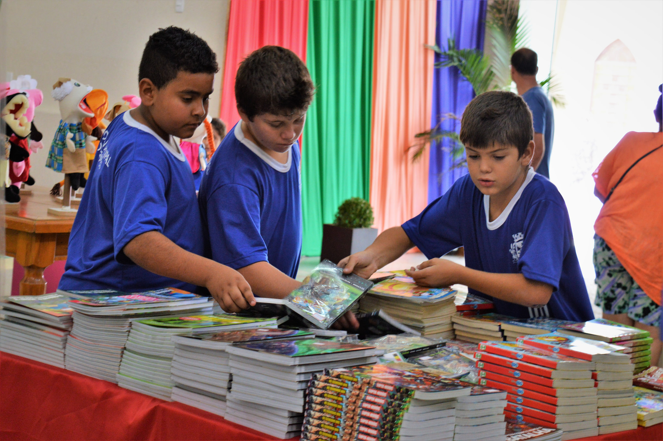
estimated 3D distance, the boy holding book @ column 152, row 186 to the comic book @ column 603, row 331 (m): 0.91
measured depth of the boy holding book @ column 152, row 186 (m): 1.67
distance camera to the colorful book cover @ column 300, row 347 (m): 1.35
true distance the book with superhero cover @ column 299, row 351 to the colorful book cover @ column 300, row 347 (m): 0.03
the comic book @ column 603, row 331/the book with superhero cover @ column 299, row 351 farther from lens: comic book
